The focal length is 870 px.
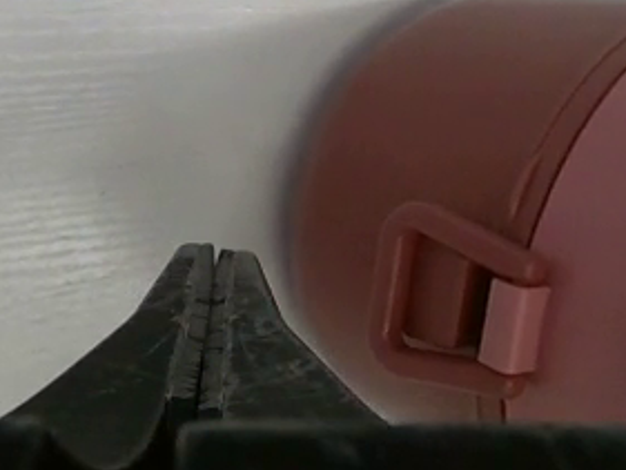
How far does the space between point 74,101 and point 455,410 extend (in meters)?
0.12

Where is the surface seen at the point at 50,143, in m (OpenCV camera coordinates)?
(-0.067, -0.023, 0.217)

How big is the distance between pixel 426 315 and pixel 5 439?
0.17 metres

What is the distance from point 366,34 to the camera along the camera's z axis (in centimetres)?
26.6

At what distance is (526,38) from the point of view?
0.711ft

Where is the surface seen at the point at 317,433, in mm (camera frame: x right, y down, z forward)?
(0, 8, 35)

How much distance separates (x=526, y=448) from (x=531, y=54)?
186 mm

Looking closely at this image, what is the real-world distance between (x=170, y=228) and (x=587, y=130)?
11.6 cm

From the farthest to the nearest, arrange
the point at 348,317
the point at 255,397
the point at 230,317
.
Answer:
the point at 348,317 > the point at 230,317 > the point at 255,397

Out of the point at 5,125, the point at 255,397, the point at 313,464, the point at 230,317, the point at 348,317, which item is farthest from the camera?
the point at 348,317

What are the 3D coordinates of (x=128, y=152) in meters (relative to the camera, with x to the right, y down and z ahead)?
(-0.050, -0.022, 0.230)

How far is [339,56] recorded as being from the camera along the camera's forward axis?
26.2 centimetres

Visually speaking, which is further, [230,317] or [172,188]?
[172,188]

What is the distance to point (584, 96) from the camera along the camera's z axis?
0.617ft

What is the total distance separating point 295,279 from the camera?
0.895ft

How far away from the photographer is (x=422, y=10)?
0.28 metres

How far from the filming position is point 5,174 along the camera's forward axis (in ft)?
0.70

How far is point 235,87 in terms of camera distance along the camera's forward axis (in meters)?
0.24

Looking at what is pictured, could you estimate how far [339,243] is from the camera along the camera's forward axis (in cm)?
24.0

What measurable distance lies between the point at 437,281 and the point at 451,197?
20mm

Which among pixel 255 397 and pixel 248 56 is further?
pixel 248 56

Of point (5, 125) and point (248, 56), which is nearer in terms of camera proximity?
point (5, 125)

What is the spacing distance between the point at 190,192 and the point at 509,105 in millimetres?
92
